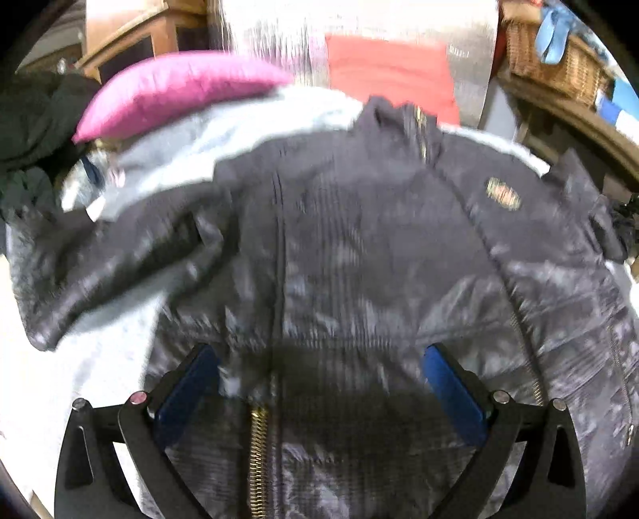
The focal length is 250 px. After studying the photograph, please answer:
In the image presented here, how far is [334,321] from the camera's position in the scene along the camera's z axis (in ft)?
0.458

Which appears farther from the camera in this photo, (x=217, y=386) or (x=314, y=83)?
(x=314, y=83)

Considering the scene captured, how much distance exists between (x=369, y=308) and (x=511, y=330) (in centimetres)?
10.4

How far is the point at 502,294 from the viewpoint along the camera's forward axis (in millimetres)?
143

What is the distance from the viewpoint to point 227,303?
136 millimetres

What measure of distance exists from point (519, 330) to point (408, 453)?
11.3 cm

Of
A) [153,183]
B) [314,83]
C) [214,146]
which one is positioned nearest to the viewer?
[153,183]

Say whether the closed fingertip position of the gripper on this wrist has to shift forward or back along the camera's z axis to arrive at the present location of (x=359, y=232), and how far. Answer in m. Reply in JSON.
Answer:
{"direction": "forward", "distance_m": 0.047}

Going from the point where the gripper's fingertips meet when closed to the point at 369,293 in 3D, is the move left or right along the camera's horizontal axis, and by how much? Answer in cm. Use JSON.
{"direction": "right", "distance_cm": 3.1}

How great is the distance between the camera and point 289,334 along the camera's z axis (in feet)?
0.439

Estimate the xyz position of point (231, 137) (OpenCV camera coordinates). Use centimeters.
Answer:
(-15.3, -23.9, 36.2)

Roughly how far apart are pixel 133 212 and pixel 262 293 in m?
0.203

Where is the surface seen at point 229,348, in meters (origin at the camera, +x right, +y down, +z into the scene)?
(-0.049, 0.040, 0.124)

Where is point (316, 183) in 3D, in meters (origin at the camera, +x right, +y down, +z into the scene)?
(-0.002, -0.084, 0.214)

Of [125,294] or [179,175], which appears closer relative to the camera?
[125,294]

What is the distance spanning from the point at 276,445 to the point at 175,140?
49.2 cm

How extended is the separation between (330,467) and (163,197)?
0.935 ft

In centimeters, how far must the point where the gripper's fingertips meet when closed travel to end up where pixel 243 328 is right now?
4.2

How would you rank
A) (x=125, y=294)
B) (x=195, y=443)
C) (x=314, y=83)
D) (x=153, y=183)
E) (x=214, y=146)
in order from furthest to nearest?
(x=314, y=83) > (x=214, y=146) > (x=153, y=183) > (x=125, y=294) > (x=195, y=443)

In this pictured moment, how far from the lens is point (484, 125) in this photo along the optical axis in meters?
0.711

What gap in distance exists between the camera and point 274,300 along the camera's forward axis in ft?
0.469

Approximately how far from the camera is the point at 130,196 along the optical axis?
290mm

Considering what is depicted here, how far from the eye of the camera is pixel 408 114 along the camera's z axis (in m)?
0.278

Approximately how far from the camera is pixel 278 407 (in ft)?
0.366

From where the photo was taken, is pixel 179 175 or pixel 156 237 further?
pixel 179 175

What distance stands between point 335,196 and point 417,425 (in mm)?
179

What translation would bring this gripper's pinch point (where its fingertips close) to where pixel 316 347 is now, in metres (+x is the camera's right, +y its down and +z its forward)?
(-0.001, 0.005, 0.000)
